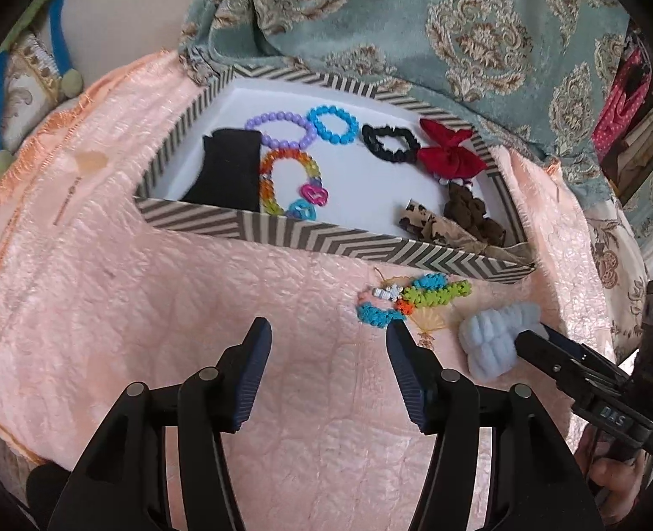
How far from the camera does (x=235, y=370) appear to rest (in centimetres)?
7.9

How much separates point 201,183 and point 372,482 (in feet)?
0.711

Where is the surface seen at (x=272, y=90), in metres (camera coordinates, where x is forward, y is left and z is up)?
(0.269, 0.068, 0.218)

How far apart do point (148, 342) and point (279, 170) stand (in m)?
0.169

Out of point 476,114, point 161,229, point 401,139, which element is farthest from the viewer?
point 476,114

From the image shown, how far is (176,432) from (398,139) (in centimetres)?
33.7

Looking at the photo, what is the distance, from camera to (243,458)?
112 millimetres

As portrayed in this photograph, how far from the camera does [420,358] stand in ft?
0.283

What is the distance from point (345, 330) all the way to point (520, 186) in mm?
361

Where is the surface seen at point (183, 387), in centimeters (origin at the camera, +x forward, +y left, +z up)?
(6.6, 4.4, -3.8)

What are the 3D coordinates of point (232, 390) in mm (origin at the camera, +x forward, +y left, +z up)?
(71, 29, -39)

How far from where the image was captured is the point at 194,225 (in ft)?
0.520

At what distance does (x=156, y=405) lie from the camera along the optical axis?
62 millimetres

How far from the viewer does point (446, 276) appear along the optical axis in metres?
0.195

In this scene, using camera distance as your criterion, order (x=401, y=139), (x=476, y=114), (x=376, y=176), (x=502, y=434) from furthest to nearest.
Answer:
(x=476, y=114) → (x=401, y=139) → (x=376, y=176) → (x=502, y=434)

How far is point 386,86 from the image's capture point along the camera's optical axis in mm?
308

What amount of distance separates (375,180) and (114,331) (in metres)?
0.243

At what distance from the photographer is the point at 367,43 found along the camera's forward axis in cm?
28.2

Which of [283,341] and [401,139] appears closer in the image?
[283,341]

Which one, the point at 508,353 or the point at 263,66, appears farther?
the point at 263,66

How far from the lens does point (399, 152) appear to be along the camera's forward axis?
242 mm

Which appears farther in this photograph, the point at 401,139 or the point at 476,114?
the point at 476,114

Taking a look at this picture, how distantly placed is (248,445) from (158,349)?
0.078 meters
